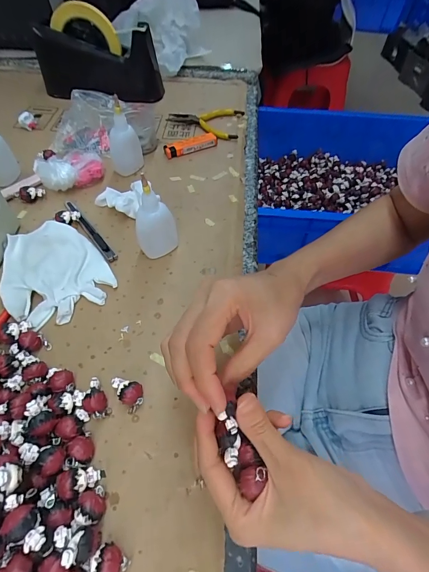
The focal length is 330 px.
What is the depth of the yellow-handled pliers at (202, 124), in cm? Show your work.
Edge pixels: (167, 119), (244, 112)
Actual size across the view ~ 12.3 cm
Size in pixels = sqrt((244 - 167)**2 + (119 - 112)**2) = 77 px
Depth = focal length * actual size / size in pixels = 330 * 12.3 / 77 = 52.7 cm
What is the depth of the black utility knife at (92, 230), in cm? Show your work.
Edge pixels: (66, 203), (115, 261)
Actual size across the view ~ 9.0 cm
Size in pixels = sqrt((115 - 66)**2 + (261 - 203)**2) = 76 px
Depth = focal length * actual size / size in pixels = 330 * 9.0 / 76 = 39.1 cm
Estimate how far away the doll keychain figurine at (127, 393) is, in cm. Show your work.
Edge pixels: (128, 380), (129, 413)
Actual size across the view ~ 2.8 cm
Size in pixels = sqrt((129 - 128)**2 + (413 - 380)**2) = 33 px
Depth = focal length * actual size / size in pixels = 330 * 2.8 / 33 = 28.0 cm
